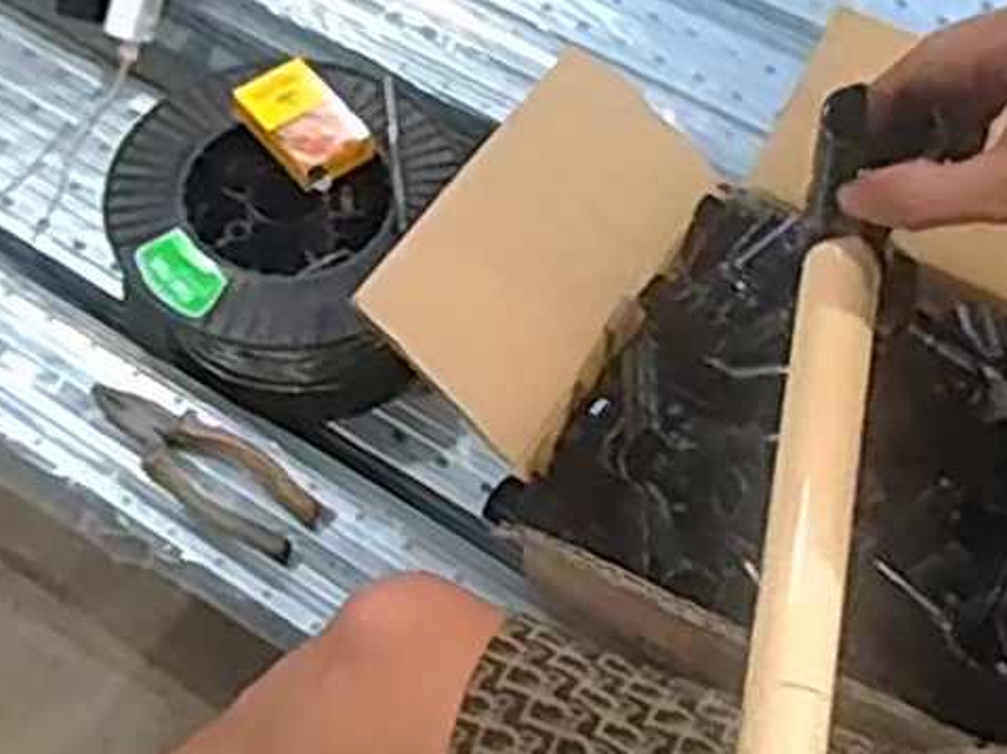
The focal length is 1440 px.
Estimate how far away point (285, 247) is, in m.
0.956
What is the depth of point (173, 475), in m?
0.877
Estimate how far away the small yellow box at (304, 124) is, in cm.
97.1
